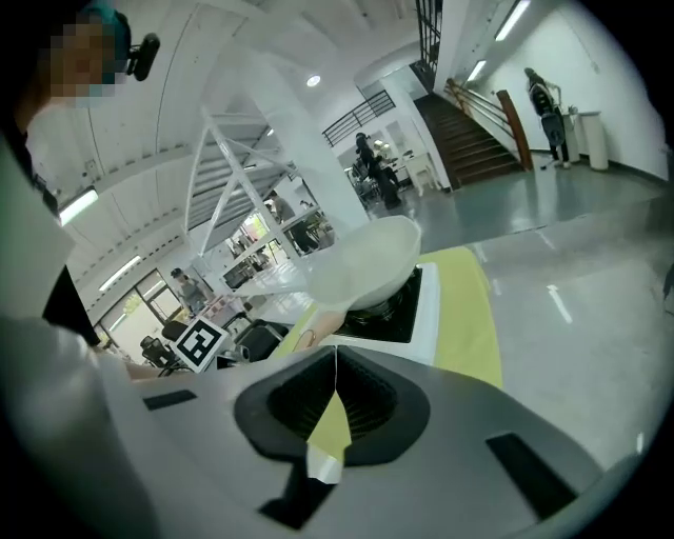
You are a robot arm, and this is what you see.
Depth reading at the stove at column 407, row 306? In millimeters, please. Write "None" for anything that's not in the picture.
313
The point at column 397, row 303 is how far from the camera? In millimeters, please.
336
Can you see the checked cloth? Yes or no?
no
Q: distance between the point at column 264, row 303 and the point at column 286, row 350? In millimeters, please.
2430
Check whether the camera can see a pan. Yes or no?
yes
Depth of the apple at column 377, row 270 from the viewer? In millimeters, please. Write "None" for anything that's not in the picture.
None
